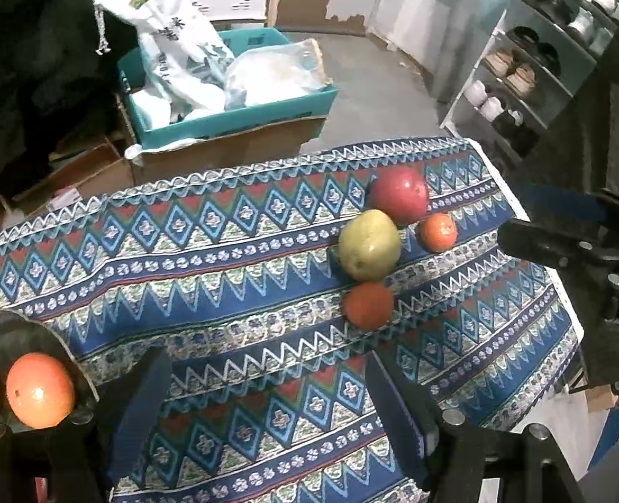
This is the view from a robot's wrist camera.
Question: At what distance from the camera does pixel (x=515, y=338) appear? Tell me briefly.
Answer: 0.359 m from the camera.

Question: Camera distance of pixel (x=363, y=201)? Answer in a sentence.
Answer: The camera is 0.401 m from pixel (x=363, y=201).

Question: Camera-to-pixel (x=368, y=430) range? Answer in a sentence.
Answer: That's 0.265 m.

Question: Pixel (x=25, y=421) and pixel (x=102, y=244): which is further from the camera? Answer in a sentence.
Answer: Pixel (x=102, y=244), it's more distant.

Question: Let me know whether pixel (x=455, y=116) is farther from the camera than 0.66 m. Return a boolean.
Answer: True

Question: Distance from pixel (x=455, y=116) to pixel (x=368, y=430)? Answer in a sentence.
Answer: It comes to 1.309 m.

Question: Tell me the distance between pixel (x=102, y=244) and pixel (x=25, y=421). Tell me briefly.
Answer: About 0.181 m, straight-line.

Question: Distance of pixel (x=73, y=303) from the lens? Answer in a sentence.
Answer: The camera is 0.248 m from pixel (x=73, y=303).

